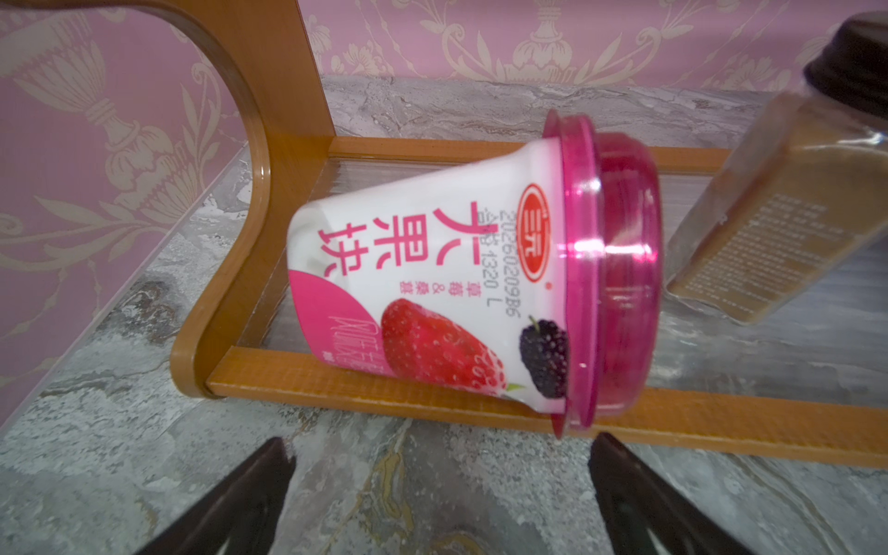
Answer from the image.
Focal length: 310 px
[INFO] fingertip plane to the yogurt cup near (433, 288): 2 centimeters
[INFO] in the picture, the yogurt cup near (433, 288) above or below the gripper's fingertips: above
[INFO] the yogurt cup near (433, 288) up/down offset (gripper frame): up by 4 centimeters
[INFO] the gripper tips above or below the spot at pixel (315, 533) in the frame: above
